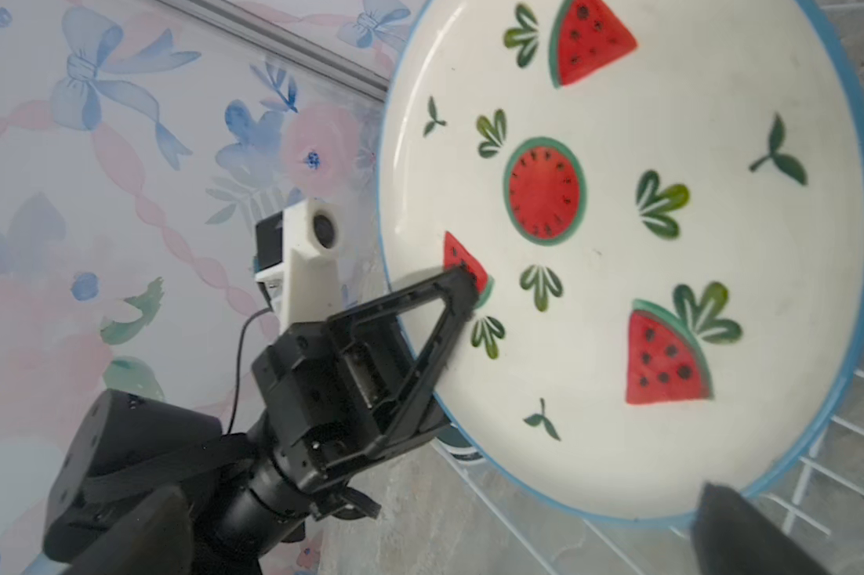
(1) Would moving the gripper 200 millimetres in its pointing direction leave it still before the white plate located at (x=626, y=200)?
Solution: Nope
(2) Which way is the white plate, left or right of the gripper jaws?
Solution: Right
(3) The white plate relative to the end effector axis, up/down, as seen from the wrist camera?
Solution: 11 millimetres up
